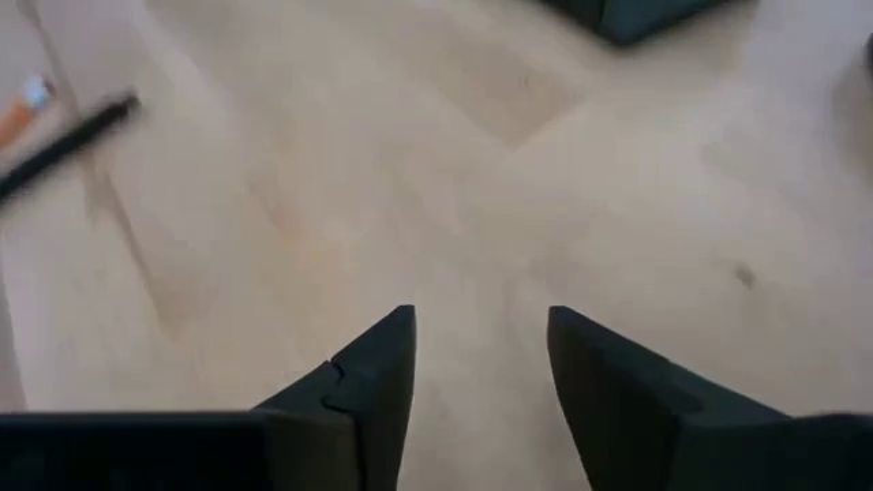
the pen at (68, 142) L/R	Left
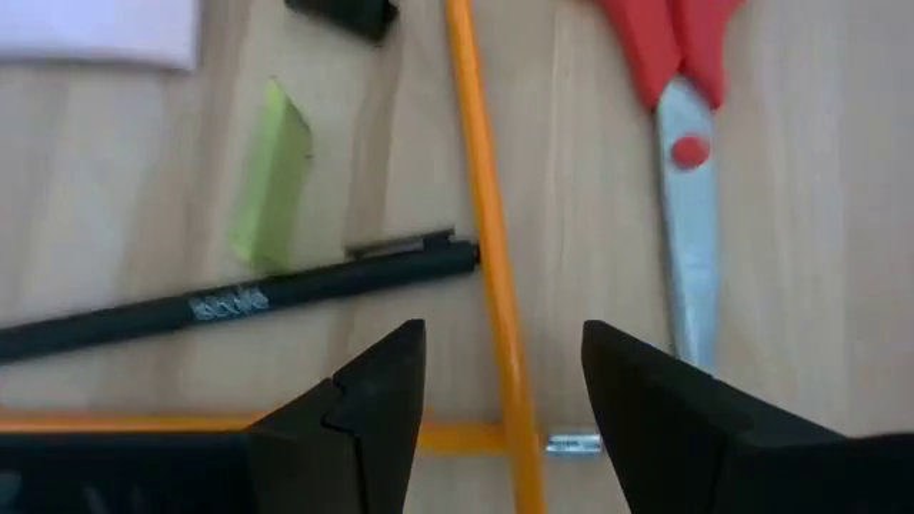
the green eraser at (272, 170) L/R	Left
